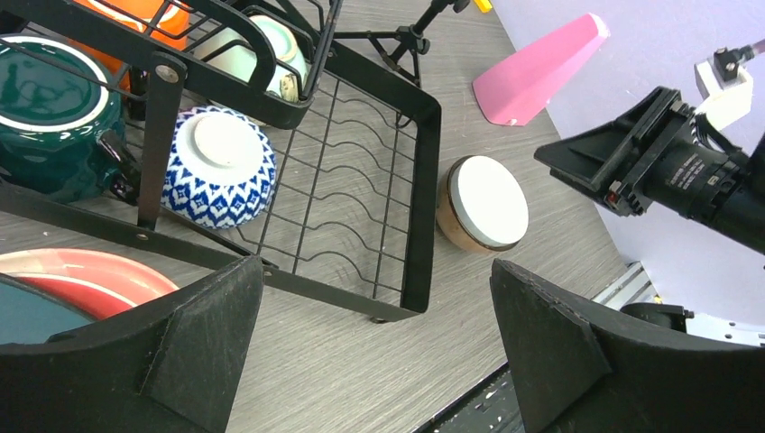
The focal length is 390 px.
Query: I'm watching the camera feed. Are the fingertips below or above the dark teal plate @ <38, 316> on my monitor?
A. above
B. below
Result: A
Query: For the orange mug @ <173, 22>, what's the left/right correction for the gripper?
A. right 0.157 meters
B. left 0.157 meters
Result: B
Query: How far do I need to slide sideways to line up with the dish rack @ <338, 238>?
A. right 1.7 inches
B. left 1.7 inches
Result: B
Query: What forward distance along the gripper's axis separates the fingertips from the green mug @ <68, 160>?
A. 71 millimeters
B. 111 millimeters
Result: B
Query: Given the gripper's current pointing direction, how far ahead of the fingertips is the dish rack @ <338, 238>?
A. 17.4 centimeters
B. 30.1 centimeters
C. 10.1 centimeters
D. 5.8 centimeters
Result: A
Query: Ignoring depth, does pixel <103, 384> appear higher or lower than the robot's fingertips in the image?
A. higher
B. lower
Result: B
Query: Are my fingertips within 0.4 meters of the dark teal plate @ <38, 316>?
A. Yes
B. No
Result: A
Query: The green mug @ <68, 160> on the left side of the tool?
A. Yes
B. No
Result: A
